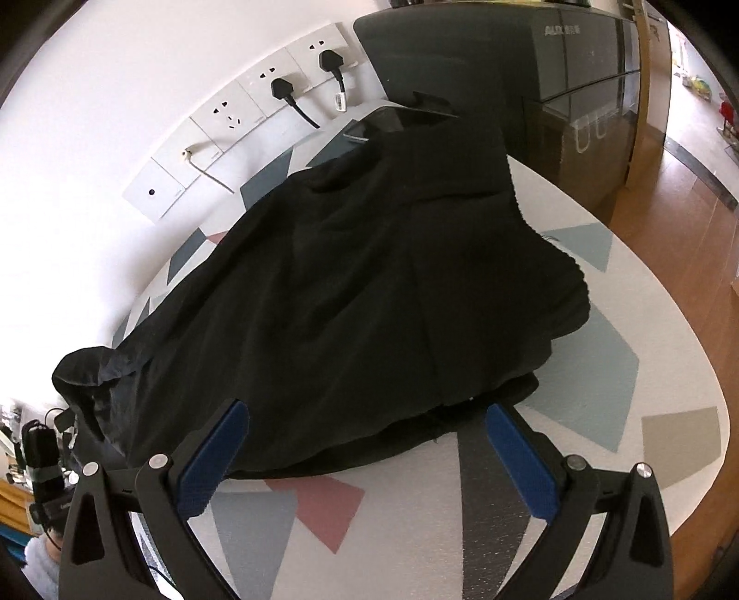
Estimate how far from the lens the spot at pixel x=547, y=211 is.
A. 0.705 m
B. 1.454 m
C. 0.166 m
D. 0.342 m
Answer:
C.
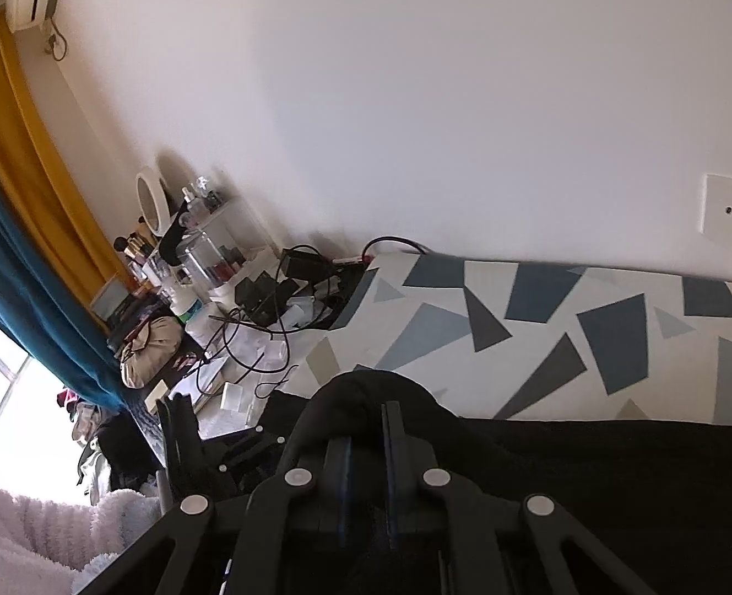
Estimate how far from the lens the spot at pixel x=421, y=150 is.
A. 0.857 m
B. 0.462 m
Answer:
B.
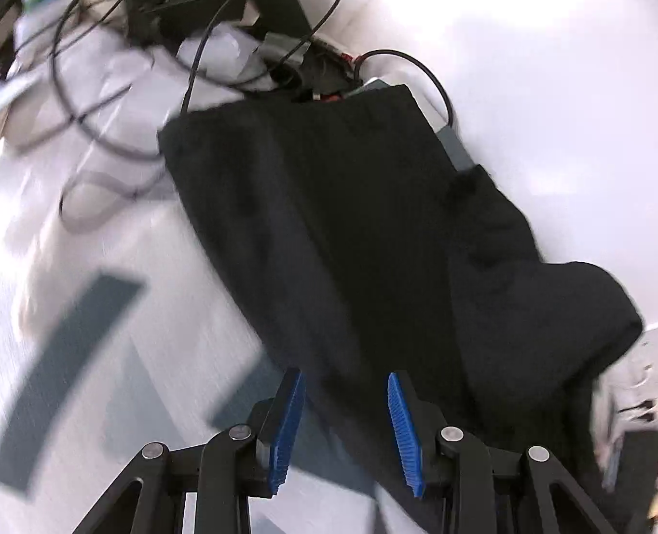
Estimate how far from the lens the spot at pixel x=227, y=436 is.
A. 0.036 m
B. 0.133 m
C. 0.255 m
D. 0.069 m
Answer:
D.
